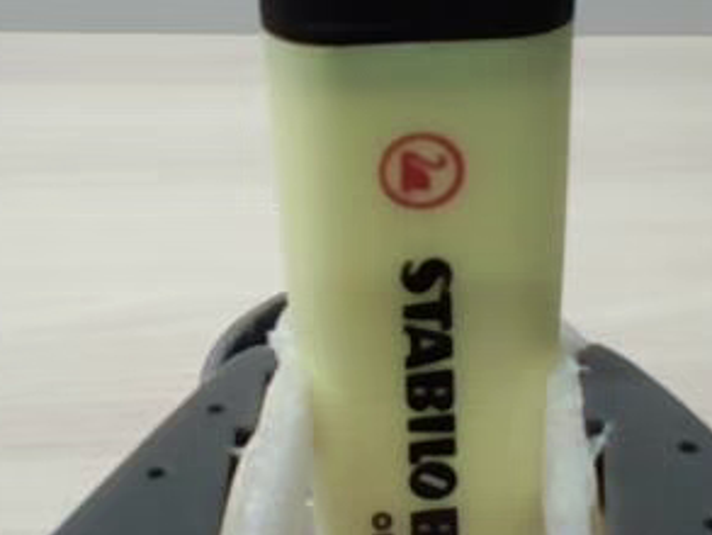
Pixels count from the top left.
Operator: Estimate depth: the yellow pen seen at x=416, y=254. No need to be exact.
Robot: about 10 cm
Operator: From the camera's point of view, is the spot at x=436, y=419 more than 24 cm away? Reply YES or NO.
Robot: NO
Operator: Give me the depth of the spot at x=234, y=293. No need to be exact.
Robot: about 41 cm
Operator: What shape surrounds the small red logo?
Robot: The logo is surrounded by a circle.
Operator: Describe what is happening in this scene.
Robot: A gripper with grey fingers and white padding is holding a pale yellow Stabilo highlighter with a black end. Behind it is a light, pale surface with nothing else on it.
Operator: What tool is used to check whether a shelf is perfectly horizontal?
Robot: A spirit level
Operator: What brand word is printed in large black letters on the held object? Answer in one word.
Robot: Stabilo
